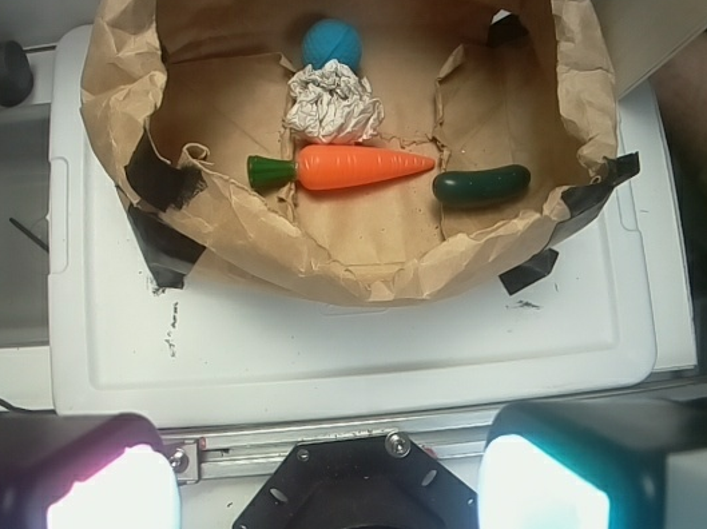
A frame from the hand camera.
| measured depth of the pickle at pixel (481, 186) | 285 millimeters. |
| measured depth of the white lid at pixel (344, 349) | 299 millimeters. |
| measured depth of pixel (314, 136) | 287 millimeters. |
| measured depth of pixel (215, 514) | 275 millimeters. |
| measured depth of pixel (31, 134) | 327 millimeters. |
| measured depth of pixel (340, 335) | 300 millimeters. |
